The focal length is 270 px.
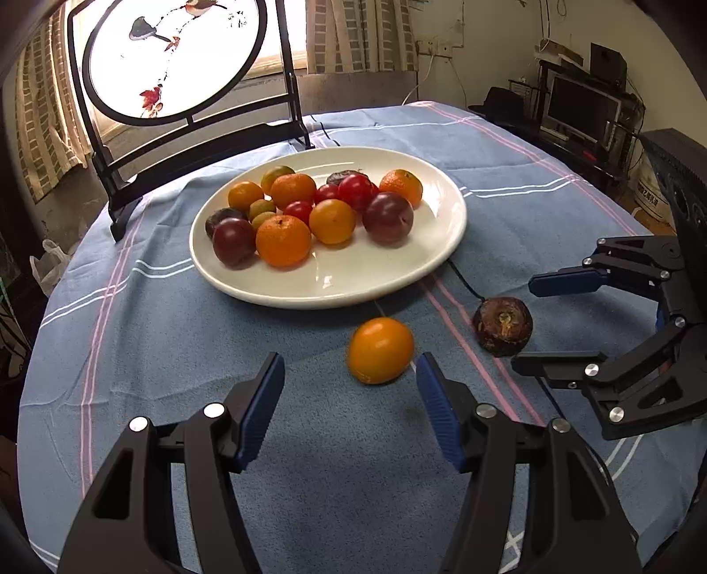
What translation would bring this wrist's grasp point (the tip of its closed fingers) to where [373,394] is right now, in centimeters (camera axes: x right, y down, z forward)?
(1.4, 2.5, 1.7)

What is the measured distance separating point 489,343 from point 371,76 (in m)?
1.177

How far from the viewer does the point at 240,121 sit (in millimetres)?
867

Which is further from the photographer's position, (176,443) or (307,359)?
(307,359)

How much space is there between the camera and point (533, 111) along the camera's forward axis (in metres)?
0.991

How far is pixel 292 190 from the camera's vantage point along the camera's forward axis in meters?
0.237

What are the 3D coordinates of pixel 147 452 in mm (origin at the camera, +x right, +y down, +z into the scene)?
(-57, 45, 50)

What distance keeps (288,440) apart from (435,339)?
0.109 m

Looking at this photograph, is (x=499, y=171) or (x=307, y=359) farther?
(x=499, y=171)

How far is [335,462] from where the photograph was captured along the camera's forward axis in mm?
121

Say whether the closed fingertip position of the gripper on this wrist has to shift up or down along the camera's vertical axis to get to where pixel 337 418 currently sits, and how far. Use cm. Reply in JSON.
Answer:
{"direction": "down", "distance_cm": 3.6}

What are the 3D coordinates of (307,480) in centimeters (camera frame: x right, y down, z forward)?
(-2.2, 9.8, 11.4)

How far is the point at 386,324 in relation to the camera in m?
0.144

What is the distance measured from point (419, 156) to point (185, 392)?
0.409 metres

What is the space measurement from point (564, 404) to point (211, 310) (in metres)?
0.264

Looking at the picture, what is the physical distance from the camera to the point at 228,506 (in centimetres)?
4.1

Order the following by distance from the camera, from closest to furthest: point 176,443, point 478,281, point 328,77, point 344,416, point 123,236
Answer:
point 176,443, point 344,416, point 478,281, point 123,236, point 328,77

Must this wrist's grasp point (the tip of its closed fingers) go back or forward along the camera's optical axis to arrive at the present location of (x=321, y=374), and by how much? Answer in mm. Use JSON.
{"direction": "forward", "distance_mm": 27}

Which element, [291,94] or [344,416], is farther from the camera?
[291,94]

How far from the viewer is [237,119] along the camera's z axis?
2.818ft

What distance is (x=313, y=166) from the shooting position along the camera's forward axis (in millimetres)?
314

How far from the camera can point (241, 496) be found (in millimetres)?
105

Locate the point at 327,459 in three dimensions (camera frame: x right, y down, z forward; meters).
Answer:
(-0.011, 0.088, 0.122)

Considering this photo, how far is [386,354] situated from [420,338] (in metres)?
0.043

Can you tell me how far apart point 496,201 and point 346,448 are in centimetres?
29.9

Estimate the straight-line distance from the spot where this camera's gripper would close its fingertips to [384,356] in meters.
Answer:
0.019

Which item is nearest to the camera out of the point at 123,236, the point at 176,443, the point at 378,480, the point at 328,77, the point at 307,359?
the point at 176,443
